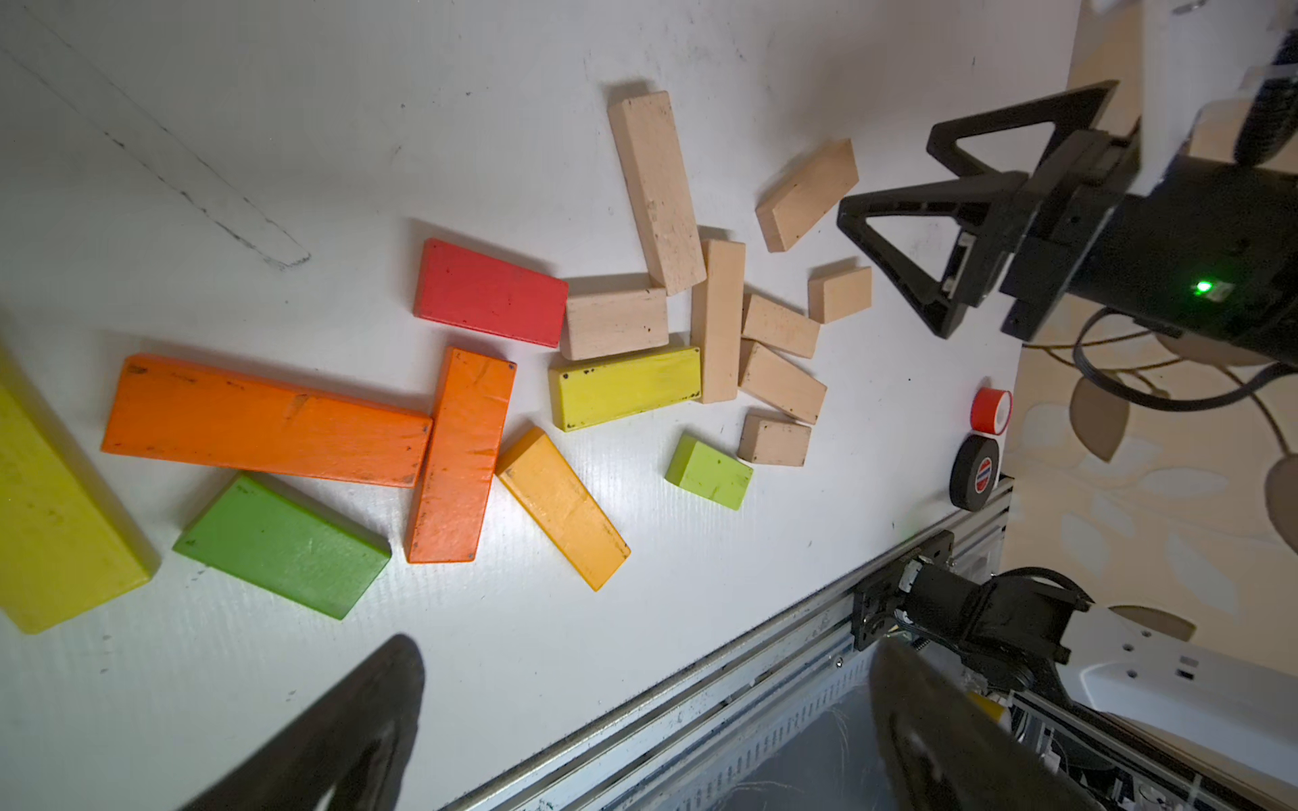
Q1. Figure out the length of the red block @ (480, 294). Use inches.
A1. I'd guess 2.4 in.

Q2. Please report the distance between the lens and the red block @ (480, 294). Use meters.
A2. I'd say 0.188 m.

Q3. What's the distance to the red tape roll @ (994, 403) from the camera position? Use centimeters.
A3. The red tape roll @ (994, 403) sits about 52.0 cm away.

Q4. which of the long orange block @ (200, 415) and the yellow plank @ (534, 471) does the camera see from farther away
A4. the yellow plank

